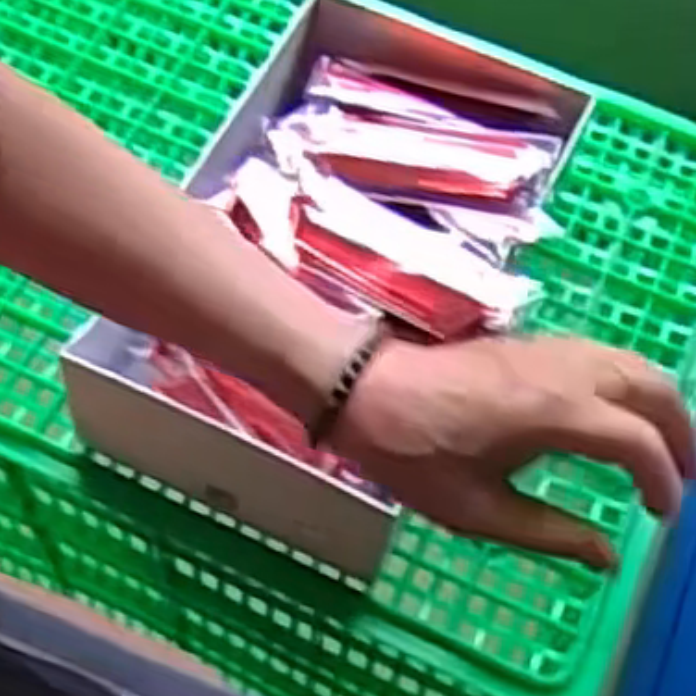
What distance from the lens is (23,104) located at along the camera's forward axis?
0.44m

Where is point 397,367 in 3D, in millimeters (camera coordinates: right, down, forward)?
(18, 7, 447)

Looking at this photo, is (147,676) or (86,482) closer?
(147,676)

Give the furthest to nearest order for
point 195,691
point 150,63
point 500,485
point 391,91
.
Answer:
point 150,63 > point 391,91 > point 195,691 > point 500,485

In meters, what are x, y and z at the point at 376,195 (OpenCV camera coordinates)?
(0.017, -0.091, 0.729)

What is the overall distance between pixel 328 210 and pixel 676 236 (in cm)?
27.8

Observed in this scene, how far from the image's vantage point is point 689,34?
1.46 m

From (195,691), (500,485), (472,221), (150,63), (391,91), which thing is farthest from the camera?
(150,63)

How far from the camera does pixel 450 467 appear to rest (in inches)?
16.87

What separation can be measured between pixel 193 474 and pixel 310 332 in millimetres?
279

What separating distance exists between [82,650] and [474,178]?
13.89 inches

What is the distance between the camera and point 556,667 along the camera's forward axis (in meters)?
0.70

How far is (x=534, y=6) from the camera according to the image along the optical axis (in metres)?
1.60

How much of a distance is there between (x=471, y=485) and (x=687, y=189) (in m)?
0.52

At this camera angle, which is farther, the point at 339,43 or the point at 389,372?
the point at 339,43

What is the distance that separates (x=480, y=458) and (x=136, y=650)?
256 mm

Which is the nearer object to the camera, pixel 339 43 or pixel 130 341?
pixel 130 341

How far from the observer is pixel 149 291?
44.9 centimetres

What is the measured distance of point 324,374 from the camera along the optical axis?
44.4cm

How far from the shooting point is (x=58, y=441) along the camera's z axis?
2.472 feet

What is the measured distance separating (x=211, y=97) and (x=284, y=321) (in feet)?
1.68

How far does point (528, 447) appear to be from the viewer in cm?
42.9

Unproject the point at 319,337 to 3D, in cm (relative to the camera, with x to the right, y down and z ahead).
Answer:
(-1.1, -0.4, 45.0)
